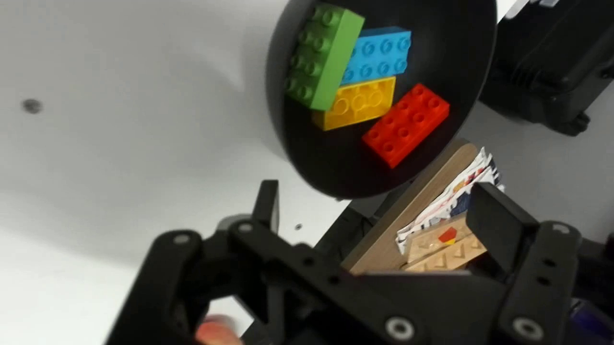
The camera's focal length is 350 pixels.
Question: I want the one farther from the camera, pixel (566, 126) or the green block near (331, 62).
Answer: Pixel (566, 126)

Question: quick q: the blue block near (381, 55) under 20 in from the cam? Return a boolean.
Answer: True

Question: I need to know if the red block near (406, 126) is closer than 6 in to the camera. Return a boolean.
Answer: False

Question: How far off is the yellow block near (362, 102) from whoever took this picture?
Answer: 10.4 in

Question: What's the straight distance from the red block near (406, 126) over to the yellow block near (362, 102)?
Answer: 1.6 in

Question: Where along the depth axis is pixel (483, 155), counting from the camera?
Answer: 24.2 in

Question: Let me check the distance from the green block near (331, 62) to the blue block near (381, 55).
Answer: 2.1 in

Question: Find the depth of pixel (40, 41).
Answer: 6.8 in

